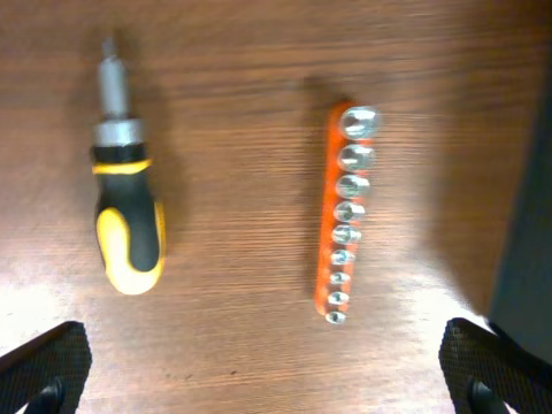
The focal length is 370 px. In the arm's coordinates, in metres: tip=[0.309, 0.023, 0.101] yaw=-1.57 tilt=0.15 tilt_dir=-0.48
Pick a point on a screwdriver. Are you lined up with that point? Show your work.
Screwdriver: at (130, 214)
Going straight down, the gripper lands at: (252, 201)
Gap right in the picture ≈ -0.055 m
Gap up in the picture ≈ 0.006 m (measured parallel to the ground, though from here the point appears below the landing spot)
Picture right, in the arm's axes = (cos(yaw), sin(yaw)) = (cos(-1.57), sin(-1.57)) = (0.001, -1.000)
Picture up, in the arm's axes = (-sin(yaw), cos(yaw)) = (1.000, 0.001)
Move = gap right × picture right + gap up × picture up = -0.055 × (0.001, -1.000) + 0.006 × (1.000, 0.001) = (0.006, 0.055) m
New position = tip + move = (0.309, 0.023) + (0.006, 0.055) = (0.315, 0.078) m
Distance to move = √(0.006² + 0.055²) = 0.055 m
Lined up (within 0.02 m)? 0.055 ≥ 0.02, so no
